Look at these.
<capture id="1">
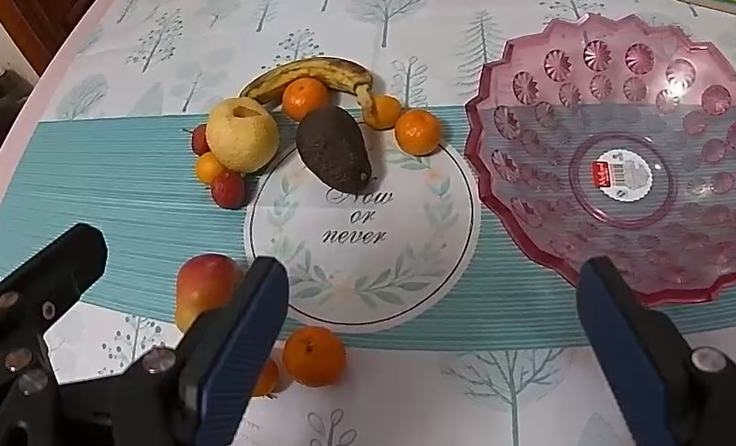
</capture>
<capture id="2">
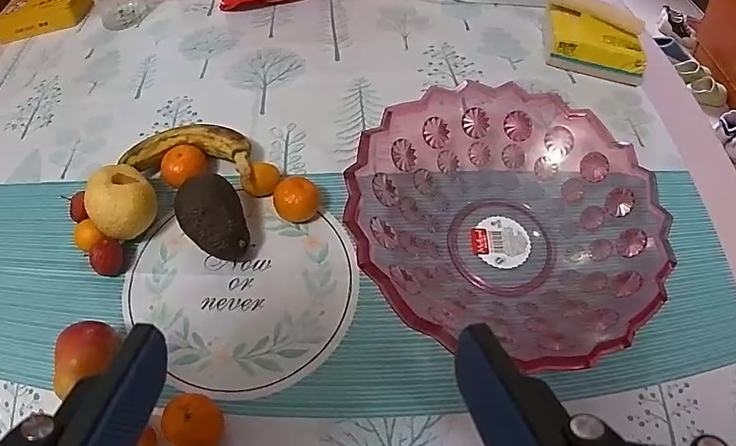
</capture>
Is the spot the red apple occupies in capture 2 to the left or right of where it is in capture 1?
left
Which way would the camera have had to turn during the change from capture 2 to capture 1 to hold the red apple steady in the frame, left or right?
right
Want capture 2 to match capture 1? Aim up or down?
down
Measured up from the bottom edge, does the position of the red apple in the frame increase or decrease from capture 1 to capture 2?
decrease
